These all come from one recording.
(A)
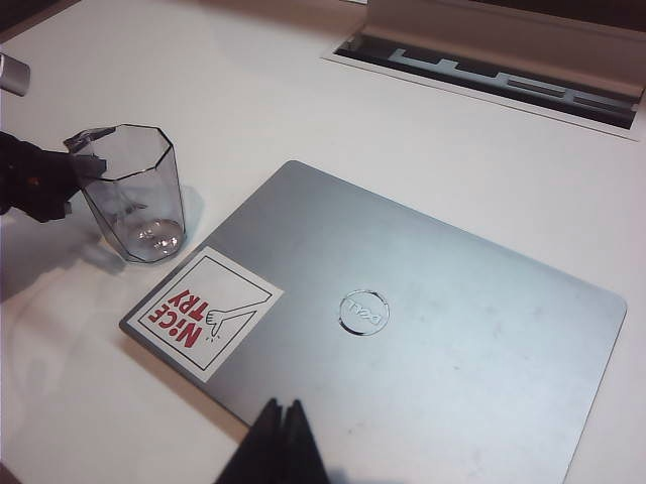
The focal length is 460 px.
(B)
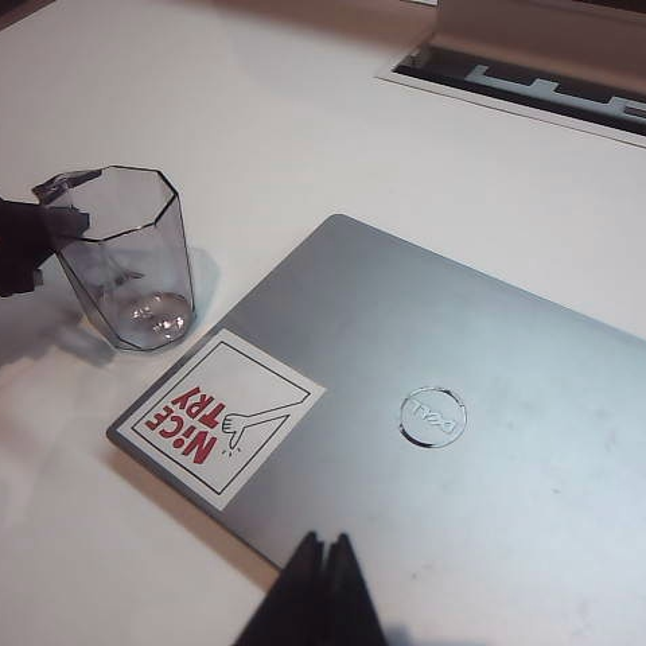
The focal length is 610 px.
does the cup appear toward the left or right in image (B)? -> left
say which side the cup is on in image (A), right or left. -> left
